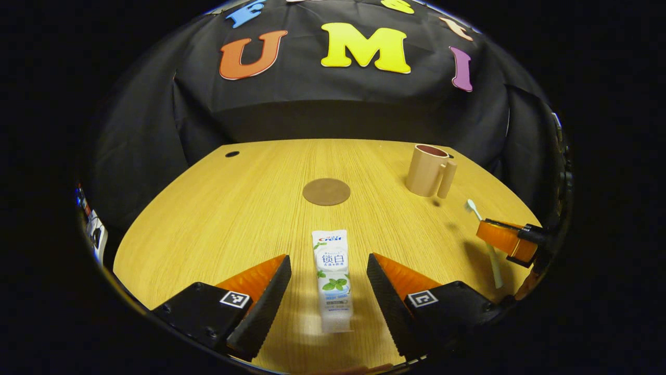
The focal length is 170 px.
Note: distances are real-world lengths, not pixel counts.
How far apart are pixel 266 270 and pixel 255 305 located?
0.149ft

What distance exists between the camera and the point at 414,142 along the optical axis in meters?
0.613

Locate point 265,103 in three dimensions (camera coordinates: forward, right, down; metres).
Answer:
(0.490, -0.232, -0.354)

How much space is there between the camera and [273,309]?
3.29 inches

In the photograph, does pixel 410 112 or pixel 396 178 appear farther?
pixel 410 112

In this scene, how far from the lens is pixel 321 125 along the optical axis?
1.864 ft

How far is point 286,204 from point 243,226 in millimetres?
86

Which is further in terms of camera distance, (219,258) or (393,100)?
(393,100)

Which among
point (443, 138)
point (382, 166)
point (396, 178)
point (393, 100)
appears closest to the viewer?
point (396, 178)

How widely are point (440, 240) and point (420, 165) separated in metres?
0.157

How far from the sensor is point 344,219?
251 mm

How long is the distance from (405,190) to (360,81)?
461 mm

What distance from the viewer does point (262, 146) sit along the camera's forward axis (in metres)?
0.553

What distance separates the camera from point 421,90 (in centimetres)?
46.3

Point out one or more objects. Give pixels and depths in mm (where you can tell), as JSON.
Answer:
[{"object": "round coaster", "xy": [326, 192], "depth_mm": 311}, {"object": "toothpaste tube", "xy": [332, 278]}]

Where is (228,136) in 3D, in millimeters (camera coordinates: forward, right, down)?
(558, -417, -255)

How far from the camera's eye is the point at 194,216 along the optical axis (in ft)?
0.769

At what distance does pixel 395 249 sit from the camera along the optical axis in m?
0.198
